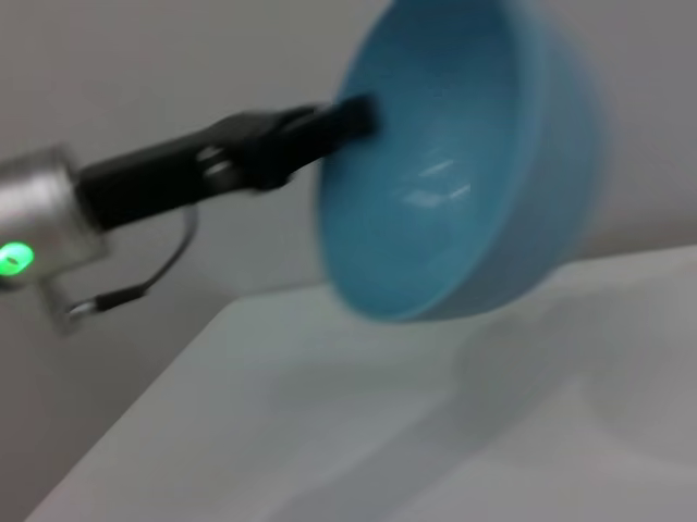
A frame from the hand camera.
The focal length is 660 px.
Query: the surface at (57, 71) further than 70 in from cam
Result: no
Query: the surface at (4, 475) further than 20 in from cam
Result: yes
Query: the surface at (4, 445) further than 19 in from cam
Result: yes
